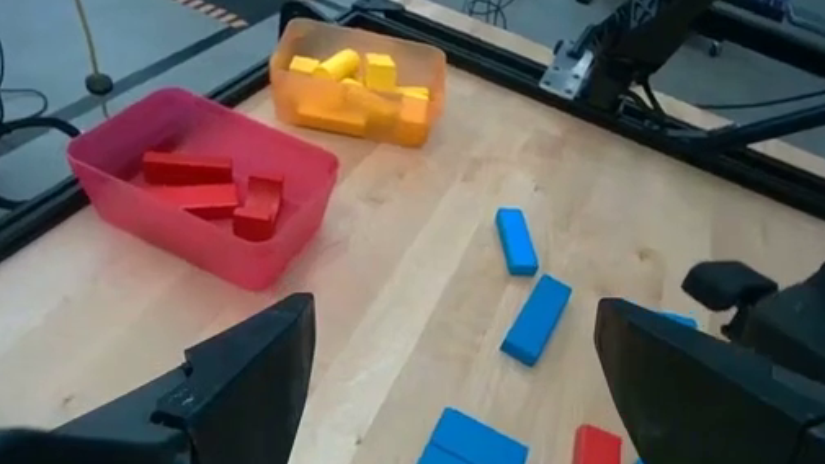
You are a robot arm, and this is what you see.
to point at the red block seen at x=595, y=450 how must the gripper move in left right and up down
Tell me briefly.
12.3 cm right and 21.6 cm down in the gripper frame.
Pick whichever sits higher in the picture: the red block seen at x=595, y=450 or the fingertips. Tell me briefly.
The fingertips are higher in the picture.
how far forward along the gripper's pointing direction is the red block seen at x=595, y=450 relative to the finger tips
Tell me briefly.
Approx. 20.2 cm.
